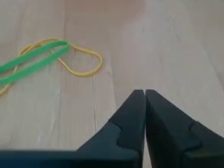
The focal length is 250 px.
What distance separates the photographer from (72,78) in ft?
0.745

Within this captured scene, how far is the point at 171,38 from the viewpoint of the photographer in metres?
0.249

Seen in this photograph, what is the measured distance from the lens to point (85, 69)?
0.763 ft

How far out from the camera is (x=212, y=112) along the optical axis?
196mm

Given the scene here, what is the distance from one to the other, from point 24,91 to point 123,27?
0.120 meters

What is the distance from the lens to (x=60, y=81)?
22.6 cm

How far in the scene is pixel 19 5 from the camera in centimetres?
30.1

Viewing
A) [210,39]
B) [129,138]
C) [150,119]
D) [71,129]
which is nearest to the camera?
[129,138]

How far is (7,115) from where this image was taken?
0.208 metres

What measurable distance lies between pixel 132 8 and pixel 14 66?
0.145m

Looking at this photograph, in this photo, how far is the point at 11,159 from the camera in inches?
1.40

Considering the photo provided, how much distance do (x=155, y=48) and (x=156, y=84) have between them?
0.045 meters

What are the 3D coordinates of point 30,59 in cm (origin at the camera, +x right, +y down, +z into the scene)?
(-8.1, -2.5, 24.5)

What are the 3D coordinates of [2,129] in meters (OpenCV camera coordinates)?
(-0.087, 0.035, 0.201)

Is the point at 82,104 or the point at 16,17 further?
the point at 16,17

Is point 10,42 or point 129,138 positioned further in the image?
point 10,42

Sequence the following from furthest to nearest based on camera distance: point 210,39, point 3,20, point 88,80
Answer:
1. point 3,20
2. point 210,39
3. point 88,80

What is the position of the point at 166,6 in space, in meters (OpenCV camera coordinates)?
(0.065, -0.092, 0.282)

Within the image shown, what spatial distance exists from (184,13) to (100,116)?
0.157 m

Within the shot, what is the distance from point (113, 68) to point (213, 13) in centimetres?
13.7

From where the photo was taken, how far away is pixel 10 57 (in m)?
0.249

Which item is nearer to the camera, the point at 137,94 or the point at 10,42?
the point at 137,94

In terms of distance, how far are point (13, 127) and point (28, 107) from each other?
2.0 cm
